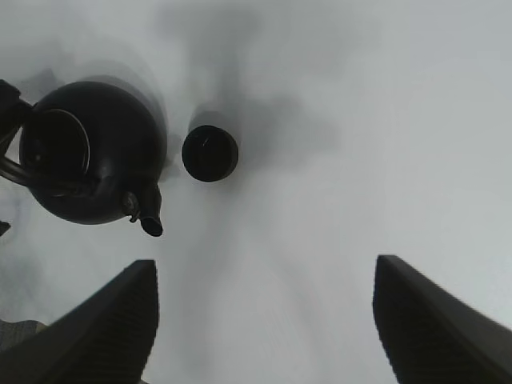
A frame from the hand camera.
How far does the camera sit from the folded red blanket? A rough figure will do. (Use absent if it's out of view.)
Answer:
absent
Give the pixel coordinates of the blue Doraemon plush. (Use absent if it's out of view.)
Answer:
absent
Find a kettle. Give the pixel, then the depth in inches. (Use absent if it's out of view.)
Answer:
89,153, 13 inches
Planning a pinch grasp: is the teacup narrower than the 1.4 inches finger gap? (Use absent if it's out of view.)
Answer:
no
